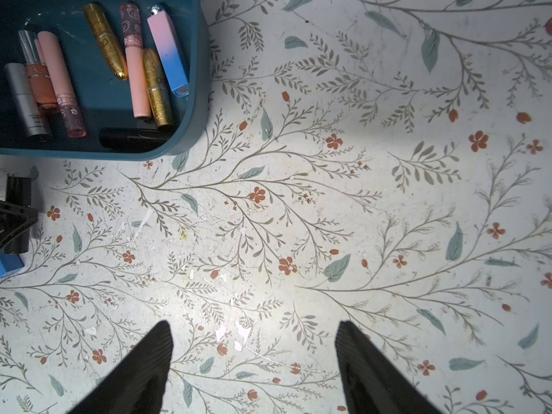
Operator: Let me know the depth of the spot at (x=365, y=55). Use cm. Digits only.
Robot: 22.8
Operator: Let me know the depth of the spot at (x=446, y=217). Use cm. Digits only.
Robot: 23.6
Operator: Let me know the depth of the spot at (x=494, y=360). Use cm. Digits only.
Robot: 24.4
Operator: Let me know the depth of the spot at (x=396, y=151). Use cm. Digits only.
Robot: 23.4
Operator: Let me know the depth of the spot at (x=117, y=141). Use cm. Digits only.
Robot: 22.1
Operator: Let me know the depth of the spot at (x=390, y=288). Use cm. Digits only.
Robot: 24.4
